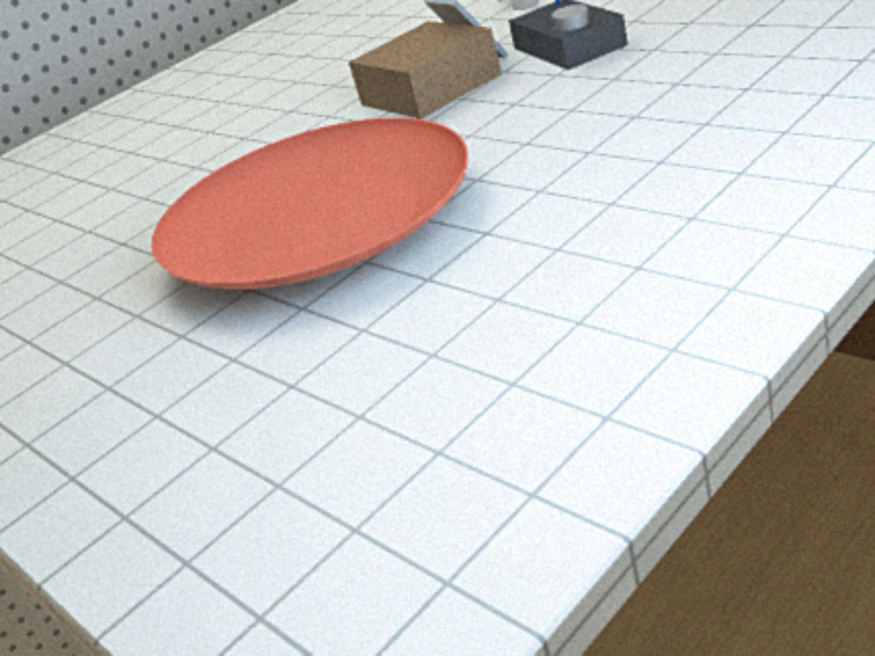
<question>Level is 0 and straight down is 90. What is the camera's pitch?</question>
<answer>About 33 degrees.</answer>
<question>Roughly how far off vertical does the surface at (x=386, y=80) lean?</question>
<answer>About 1 degree.</answer>
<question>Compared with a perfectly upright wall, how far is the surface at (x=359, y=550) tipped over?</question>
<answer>About 90 degrees.</answer>
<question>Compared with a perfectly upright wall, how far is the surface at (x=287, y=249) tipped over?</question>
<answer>About 90 degrees.</answer>
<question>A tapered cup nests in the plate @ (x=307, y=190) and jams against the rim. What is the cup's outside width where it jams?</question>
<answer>About 23.2 centimeters.</answer>
